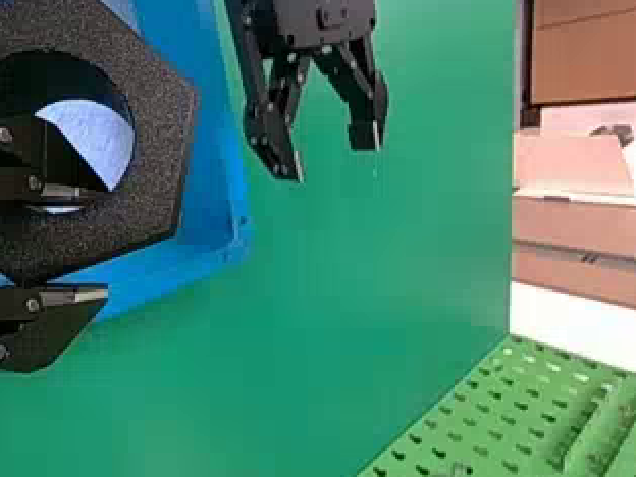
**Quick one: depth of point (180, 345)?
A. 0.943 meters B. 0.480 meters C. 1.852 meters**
B

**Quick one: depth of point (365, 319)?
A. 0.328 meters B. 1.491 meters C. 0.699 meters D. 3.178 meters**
C

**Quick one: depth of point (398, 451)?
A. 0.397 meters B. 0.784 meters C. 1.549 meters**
B

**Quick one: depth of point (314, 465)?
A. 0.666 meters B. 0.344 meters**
A

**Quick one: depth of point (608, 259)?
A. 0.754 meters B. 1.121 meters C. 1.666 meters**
C

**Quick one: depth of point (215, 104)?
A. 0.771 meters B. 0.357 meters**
B

